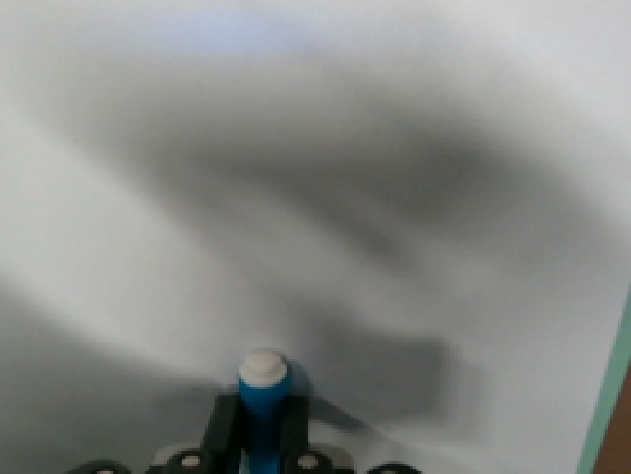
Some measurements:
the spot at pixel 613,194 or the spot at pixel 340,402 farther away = the spot at pixel 340,402
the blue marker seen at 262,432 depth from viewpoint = 0.15m
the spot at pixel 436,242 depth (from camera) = 0.14m
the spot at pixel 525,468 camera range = 0.16m
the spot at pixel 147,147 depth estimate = 0.14m
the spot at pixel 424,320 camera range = 0.15m
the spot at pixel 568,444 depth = 0.16m
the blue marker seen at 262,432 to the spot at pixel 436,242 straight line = 0.08m
